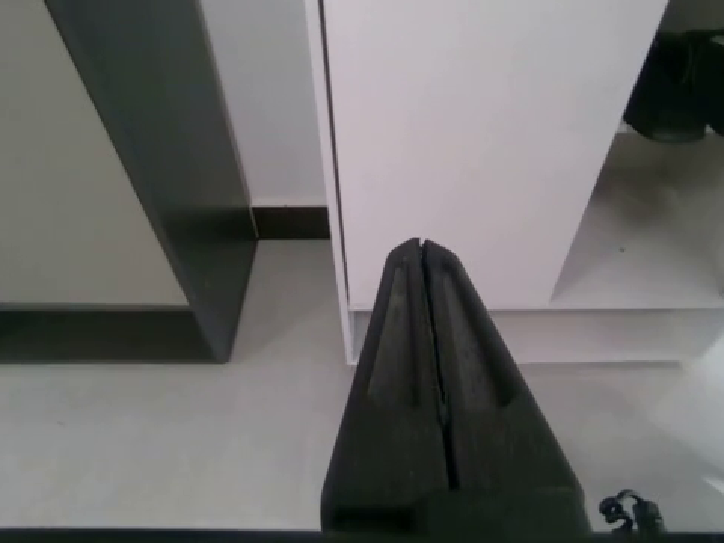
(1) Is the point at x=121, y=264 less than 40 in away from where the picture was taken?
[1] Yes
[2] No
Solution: 1
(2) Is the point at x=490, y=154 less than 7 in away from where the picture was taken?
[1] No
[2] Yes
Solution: 1
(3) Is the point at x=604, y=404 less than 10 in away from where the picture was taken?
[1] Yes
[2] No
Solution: 2
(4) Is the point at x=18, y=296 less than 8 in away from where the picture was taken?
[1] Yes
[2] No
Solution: 2
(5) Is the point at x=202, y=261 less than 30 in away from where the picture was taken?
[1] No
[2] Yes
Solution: 2
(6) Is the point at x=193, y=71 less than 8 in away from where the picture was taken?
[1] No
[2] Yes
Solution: 1
